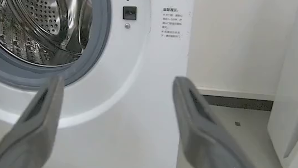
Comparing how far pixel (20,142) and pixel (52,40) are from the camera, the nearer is pixel (20,142).
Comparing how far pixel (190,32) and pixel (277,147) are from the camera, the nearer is pixel (190,32).
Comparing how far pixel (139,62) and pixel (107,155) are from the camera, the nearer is pixel (139,62).
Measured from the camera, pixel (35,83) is 0.525 m away.
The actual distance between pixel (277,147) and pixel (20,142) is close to 0.882 m.
